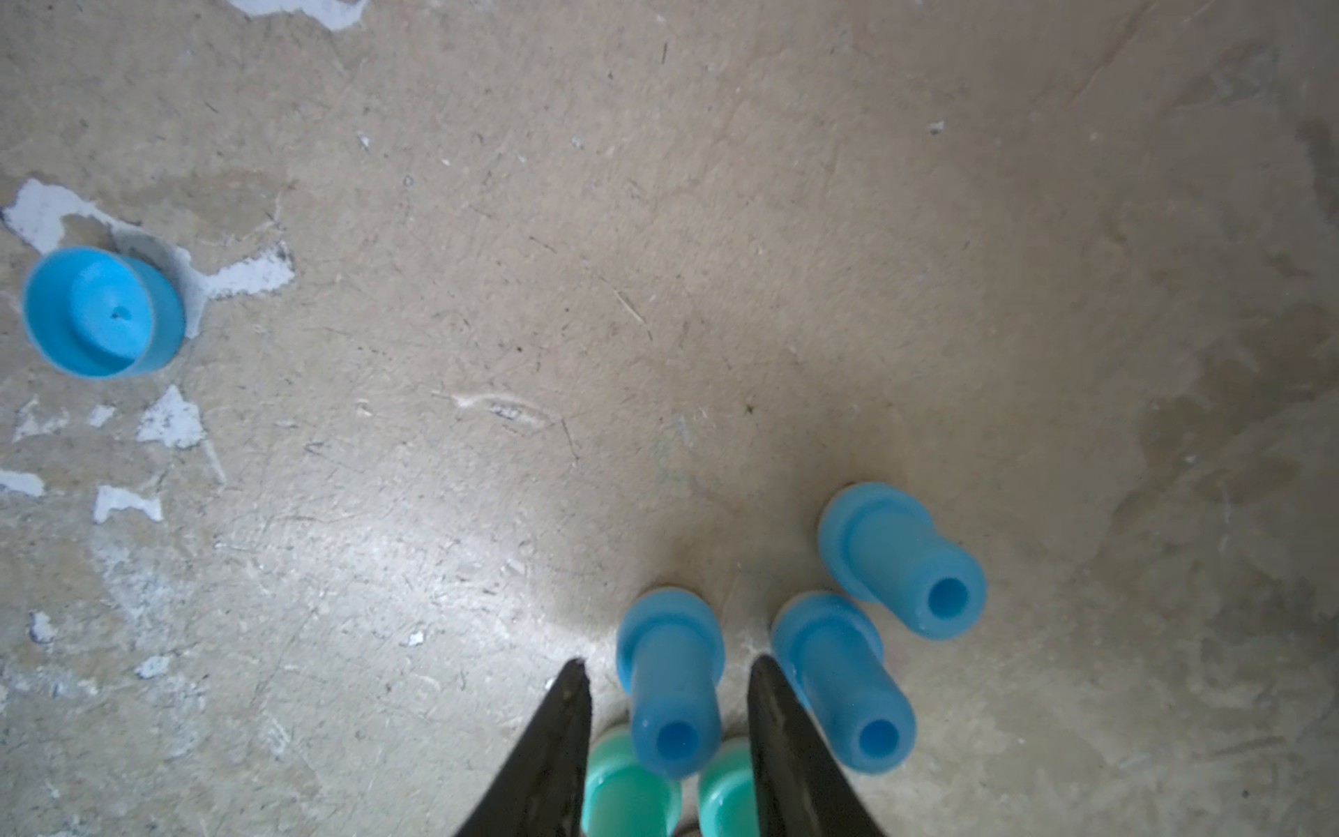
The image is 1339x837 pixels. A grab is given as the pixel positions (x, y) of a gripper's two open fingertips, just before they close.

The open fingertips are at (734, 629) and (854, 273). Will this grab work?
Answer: No

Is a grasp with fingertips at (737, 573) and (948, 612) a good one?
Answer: Yes

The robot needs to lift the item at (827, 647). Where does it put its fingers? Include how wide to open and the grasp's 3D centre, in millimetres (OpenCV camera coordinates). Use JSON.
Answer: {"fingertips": [[783, 755], [904, 400]], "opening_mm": 88, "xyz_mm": [43, 38, 115]}

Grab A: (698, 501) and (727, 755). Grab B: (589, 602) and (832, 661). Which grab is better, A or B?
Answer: A

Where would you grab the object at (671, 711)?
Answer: [[573, 652], [766, 626]]

